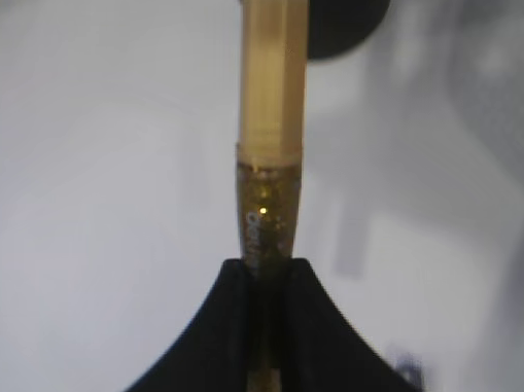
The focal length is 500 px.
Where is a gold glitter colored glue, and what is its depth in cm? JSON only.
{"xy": [276, 16], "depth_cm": 9.1}
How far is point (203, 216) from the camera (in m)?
0.273
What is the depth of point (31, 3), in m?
0.312
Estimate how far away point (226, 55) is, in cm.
27.8
